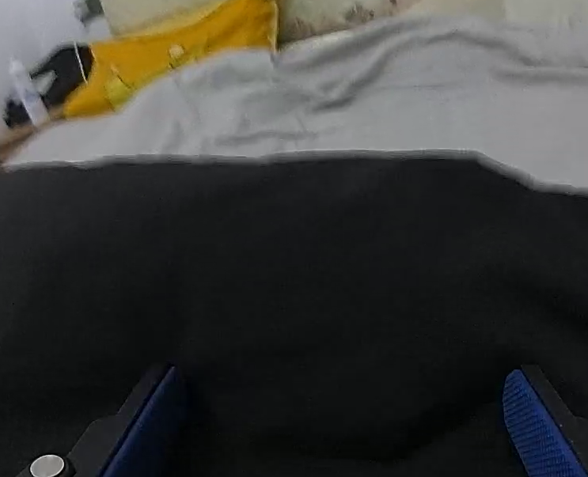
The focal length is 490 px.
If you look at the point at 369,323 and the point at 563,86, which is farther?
the point at 563,86

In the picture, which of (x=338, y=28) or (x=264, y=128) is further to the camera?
(x=338, y=28)

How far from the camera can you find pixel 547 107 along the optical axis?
20.69 inches

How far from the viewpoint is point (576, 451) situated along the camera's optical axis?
0.070 metres

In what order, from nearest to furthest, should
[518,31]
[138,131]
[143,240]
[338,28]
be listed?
1. [143,240]
2. [518,31]
3. [138,131]
4. [338,28]

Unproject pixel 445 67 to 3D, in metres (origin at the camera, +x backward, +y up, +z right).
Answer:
(-0.649, 0.249, 0.216)

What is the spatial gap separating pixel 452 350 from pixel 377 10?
1184 millimetres

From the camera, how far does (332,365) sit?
11.1 centimetres

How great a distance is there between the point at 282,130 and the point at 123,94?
24.54 inches

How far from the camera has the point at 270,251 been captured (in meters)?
0.123

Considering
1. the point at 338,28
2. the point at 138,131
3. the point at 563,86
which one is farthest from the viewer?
the point at 338,28

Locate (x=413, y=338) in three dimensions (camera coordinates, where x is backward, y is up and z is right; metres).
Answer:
(-0.109, -0.023, 0.028)

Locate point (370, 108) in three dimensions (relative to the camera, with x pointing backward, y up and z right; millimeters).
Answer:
(-662, 183, 106)

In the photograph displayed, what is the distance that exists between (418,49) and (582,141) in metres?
0.310

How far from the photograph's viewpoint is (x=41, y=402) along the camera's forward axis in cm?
11.7

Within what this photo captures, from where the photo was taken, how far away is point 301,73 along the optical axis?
728 mm

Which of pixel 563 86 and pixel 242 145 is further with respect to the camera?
pixel 242 145

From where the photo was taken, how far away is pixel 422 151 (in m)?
0.543

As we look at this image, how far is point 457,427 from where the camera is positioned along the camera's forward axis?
106 millimetres

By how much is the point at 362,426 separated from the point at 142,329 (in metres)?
0.061

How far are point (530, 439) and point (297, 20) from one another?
1.266 meters

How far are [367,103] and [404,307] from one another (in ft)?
1.994

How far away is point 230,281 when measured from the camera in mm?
122
